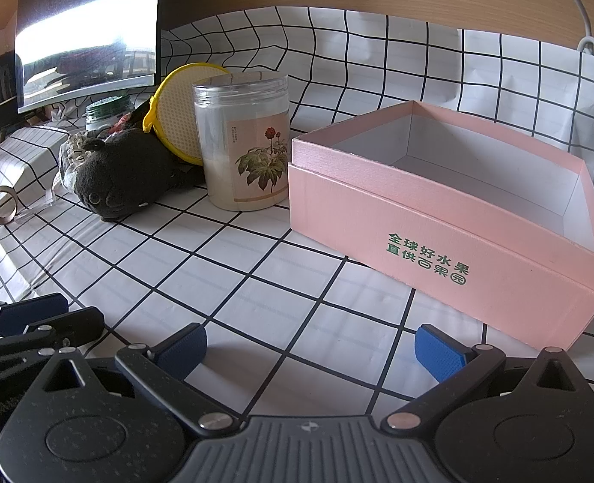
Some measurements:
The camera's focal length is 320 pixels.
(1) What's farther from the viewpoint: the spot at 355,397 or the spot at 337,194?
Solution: spot at 337,194
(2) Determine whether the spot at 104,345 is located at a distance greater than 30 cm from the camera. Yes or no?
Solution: no
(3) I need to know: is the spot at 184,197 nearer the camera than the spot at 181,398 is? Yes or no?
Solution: no
